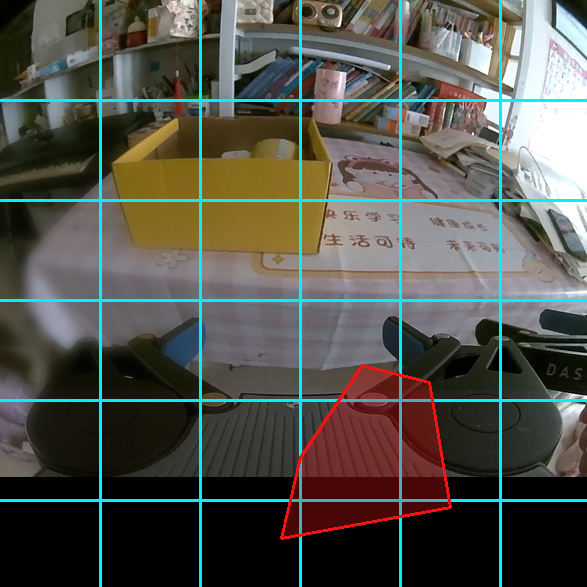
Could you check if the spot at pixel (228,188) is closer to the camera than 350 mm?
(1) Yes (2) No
1
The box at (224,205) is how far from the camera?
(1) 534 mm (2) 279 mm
2
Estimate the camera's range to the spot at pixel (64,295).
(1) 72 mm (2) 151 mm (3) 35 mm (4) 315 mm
4
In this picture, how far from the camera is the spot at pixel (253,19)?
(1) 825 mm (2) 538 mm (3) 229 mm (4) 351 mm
2
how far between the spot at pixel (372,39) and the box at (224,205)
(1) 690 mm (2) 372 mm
1
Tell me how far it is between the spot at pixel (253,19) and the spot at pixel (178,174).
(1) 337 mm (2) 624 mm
2
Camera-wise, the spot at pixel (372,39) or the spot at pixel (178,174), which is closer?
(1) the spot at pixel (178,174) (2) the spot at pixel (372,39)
1
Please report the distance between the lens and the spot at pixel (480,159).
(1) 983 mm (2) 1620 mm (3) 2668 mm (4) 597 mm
4
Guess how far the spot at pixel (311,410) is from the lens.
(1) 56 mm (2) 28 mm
1
